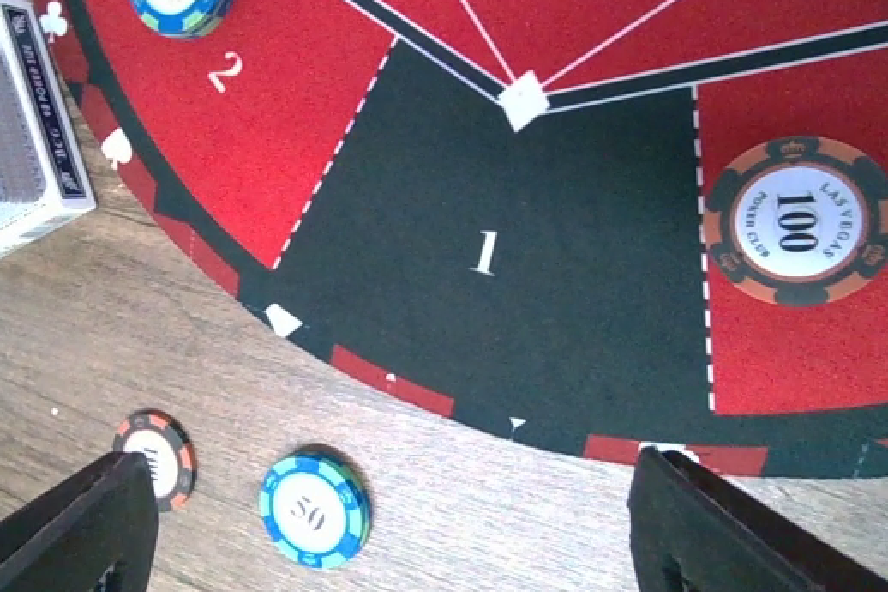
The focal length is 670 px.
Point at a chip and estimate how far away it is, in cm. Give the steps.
Location: (804, 215)
Edge pixels: (802, 136), (802, 304)
Size in pixels = 304 - 136 = 168 px
Real size ≈ 3.9 cm
Distance from the camera = focal length · real size / size in pixels = 670 · 3.9 / 168 = 15.6 cm
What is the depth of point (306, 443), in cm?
23.6
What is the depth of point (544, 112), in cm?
19.2
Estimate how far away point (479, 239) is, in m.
0.202
